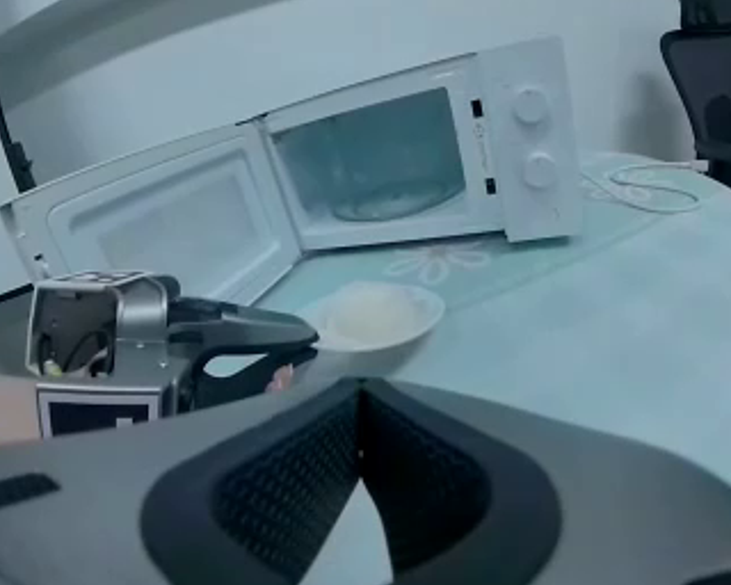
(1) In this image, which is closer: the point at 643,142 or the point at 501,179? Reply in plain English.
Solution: The point at 501,179 is in front.
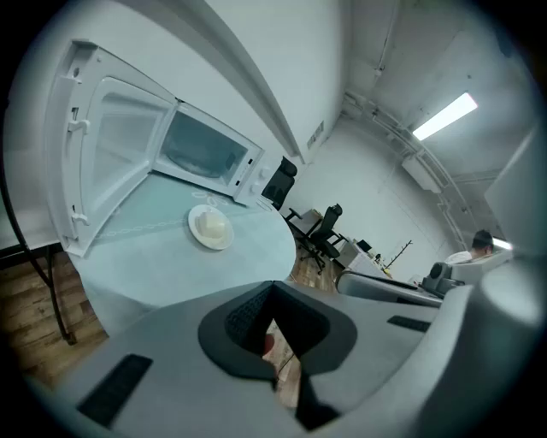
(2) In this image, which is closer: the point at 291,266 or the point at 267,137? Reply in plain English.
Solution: The point at 291,266 is in front.
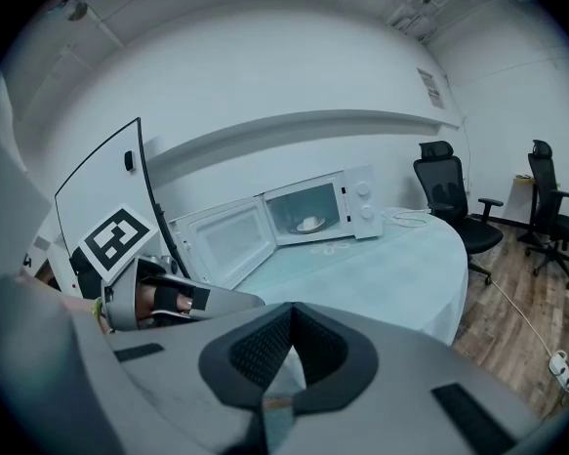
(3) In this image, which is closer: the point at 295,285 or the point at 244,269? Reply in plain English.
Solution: The point at 295,285 is in front.
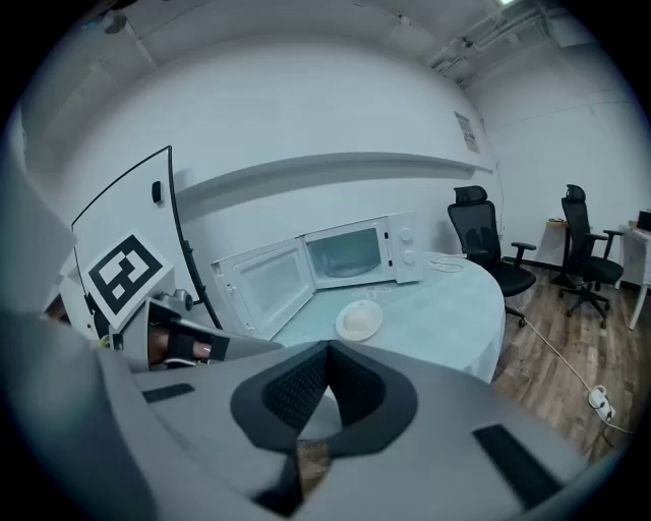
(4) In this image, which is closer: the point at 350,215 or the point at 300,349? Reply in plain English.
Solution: The point at 300,349 is in front.
